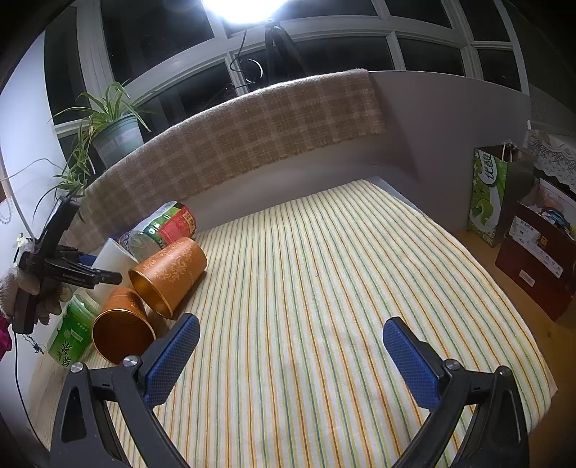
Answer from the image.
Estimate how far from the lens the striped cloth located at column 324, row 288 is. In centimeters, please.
Estimated at 20.4 centimeters.
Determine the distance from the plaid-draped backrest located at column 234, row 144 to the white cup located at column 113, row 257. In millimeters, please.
Straight line: 268 millimeters.
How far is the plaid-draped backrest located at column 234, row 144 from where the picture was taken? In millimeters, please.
It's roughly 332 millimeters from the lens.
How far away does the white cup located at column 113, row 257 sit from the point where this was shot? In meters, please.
I'd estimate 0.264 meters.
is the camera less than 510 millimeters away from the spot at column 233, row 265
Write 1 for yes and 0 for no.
1
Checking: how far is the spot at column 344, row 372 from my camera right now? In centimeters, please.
I'd estimate 13.6 centimeters.
